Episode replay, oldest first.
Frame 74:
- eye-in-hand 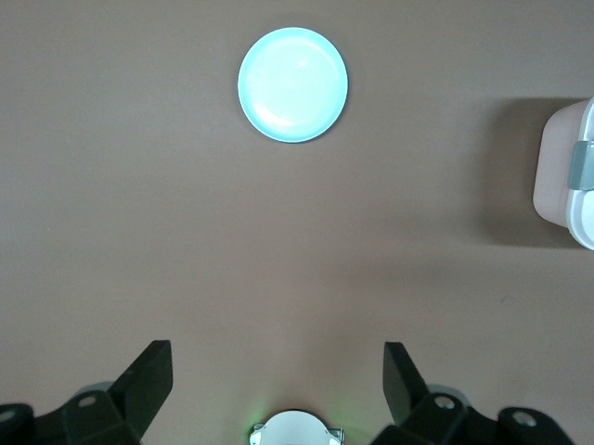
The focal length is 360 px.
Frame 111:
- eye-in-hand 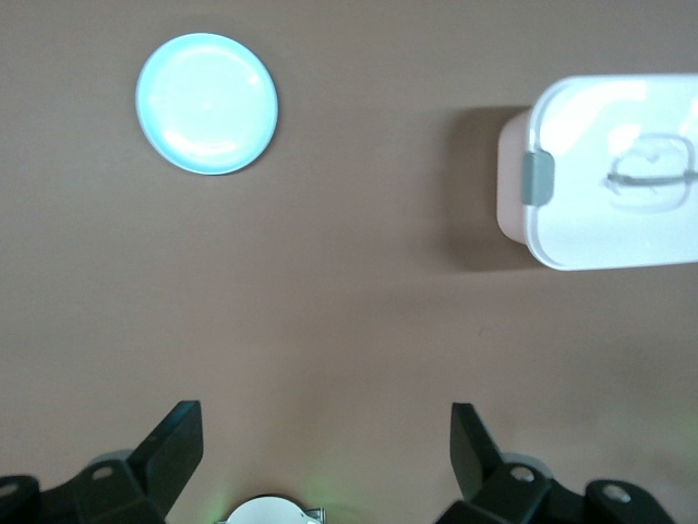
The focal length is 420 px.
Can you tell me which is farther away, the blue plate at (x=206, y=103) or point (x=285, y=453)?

Point (x=285, y=453).

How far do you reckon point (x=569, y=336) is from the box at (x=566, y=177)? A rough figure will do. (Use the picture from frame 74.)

35 centimeters.

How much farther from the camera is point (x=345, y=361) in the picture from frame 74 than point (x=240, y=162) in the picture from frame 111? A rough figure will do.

11 centimeters.

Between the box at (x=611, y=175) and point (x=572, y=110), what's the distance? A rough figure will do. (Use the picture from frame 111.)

10 centimeters.

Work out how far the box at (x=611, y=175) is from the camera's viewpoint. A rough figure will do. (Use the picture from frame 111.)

53 centimeters.

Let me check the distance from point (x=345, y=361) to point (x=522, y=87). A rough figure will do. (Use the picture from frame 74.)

59 centimeters.

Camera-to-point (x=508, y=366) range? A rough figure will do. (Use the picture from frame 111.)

74 centimeters.

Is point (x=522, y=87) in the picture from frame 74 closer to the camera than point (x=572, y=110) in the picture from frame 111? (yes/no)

No.

